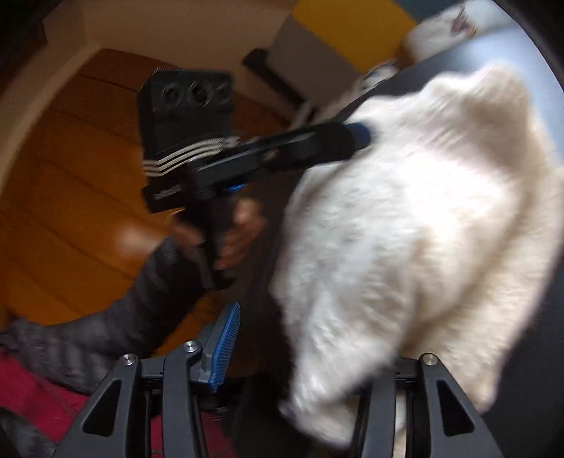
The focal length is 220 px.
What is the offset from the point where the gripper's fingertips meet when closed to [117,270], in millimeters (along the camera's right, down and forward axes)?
(-1001, 121, 947)

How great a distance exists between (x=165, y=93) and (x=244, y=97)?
5.456 feet

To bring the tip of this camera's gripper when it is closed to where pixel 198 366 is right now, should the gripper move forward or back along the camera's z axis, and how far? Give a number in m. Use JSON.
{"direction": "back", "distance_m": 0.052}

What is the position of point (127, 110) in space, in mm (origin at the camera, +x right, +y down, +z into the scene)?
(-1105, -985, 1070)

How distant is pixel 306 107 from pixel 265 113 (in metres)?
0.59

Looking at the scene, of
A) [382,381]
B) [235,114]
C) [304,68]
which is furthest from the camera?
[235,114]

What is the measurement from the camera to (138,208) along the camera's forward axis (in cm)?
114.4

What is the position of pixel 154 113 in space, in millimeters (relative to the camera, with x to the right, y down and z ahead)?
(-109, -116, 143)

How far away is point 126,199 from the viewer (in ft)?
3.64

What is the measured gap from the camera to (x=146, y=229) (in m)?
1.17

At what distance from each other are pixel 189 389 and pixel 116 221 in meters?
1.43

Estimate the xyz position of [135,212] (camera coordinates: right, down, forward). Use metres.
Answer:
(-0.892, -0.206, 1.137)

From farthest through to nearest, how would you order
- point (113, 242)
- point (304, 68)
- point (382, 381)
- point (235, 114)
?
point (235, 114), point (113, 242), point (304, 68), point (382, 381)

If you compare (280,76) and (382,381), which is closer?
(382,381)

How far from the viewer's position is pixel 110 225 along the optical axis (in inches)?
41.84

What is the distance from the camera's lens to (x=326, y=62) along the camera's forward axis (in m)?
0.73

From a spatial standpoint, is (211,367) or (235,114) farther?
(235,114)

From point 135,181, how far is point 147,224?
1.000ft

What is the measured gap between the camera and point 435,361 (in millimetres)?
63

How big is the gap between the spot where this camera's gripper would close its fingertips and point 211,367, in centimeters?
6.2

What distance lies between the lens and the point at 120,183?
1087 mm

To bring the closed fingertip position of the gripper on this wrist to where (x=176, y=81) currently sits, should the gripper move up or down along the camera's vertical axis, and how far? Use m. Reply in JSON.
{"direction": "up", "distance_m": 0.194}

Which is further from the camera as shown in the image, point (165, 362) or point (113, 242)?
point (113, 242)

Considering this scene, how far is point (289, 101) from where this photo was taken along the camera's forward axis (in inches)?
44.58

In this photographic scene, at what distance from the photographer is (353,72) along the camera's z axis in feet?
2.33

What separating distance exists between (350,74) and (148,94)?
0.99 m

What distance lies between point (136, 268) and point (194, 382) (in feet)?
4.46
